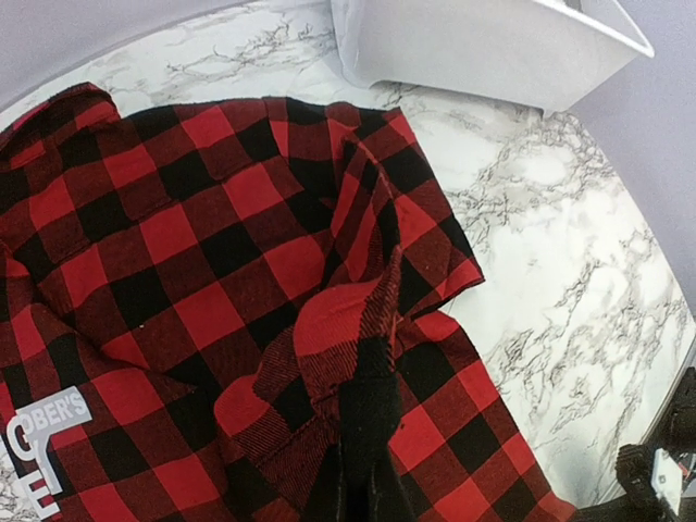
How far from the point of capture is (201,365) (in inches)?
9.47

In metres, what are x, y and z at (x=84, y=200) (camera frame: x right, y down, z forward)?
(-0.221, -0.055, 0.240)

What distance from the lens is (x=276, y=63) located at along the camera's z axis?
338 millimetres

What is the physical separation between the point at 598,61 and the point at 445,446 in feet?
1.315

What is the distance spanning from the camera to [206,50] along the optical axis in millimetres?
326

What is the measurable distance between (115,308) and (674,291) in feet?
2.146

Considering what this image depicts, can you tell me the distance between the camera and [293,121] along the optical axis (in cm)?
31.3

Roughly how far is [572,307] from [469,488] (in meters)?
0.206

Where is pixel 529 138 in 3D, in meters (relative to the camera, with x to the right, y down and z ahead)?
(0.209, -0.155, 0.388)

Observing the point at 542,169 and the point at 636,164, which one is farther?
the point at 636,164

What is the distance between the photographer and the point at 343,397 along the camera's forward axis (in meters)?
0.080

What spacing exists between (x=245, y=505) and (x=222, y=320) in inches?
5.40

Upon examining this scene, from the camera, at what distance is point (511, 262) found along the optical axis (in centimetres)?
32.7

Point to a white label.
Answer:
(44, 446)

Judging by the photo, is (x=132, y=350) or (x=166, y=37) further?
(x=166, y=37)

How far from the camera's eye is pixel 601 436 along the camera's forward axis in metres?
0.296

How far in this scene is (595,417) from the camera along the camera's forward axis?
11.85 inches

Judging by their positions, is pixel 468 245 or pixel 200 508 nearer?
pixel 200 508
